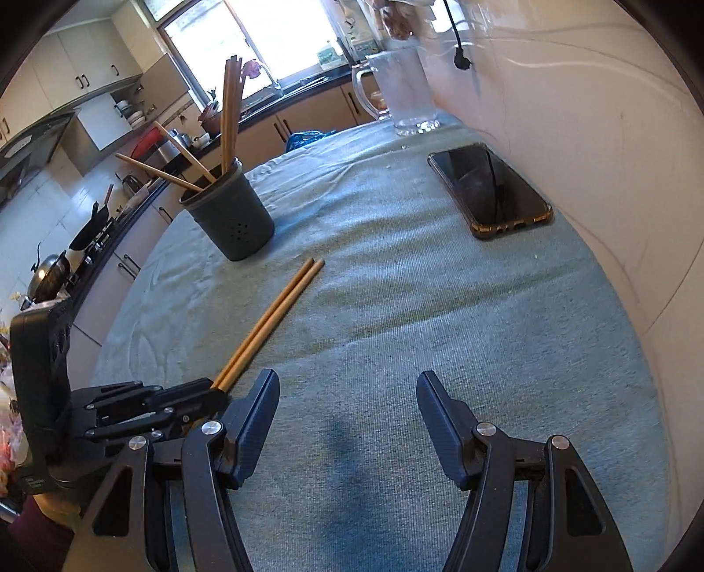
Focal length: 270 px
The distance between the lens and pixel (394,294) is 189 millimetres.
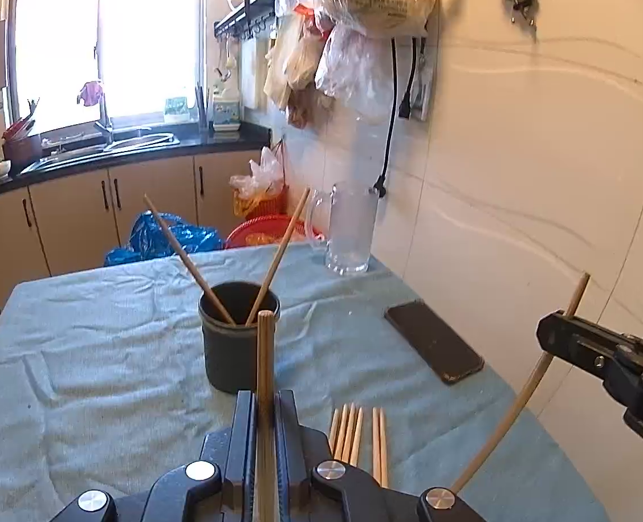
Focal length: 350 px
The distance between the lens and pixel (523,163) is 491 millimetres.
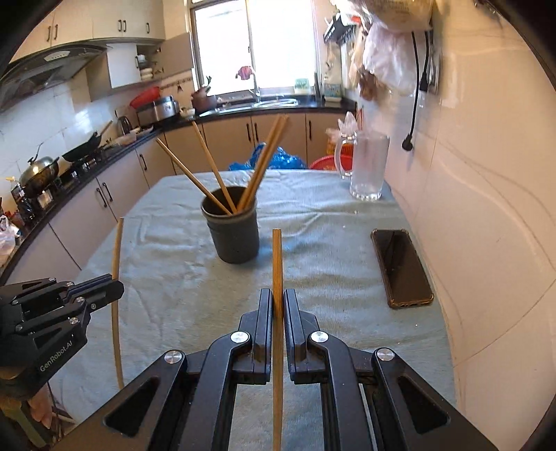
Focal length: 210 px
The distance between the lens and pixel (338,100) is 1405 millimetres.
